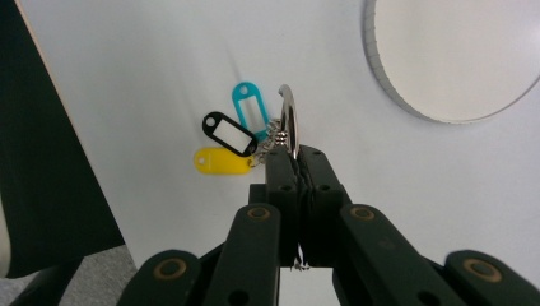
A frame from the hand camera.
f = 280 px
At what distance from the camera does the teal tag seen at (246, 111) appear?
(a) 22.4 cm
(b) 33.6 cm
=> a
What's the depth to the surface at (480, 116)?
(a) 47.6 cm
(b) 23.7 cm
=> b
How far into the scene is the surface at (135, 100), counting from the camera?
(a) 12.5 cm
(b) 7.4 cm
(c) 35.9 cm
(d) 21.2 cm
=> d
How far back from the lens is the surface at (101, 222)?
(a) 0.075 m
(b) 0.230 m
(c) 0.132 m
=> b
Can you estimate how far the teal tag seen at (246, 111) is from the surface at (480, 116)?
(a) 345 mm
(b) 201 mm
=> b
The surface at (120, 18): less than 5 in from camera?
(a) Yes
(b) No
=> b
